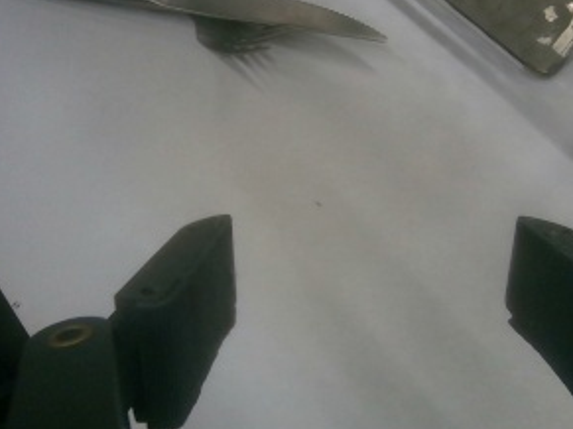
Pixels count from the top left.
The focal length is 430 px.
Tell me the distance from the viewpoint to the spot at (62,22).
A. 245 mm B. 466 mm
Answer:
A.
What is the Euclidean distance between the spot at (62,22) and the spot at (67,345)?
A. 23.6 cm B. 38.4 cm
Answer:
A.
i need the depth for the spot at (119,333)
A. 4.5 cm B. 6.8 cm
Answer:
B.
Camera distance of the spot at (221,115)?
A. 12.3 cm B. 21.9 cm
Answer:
B.
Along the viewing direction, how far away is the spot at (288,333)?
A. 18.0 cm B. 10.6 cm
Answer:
A.
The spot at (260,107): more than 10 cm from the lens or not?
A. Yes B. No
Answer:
A.
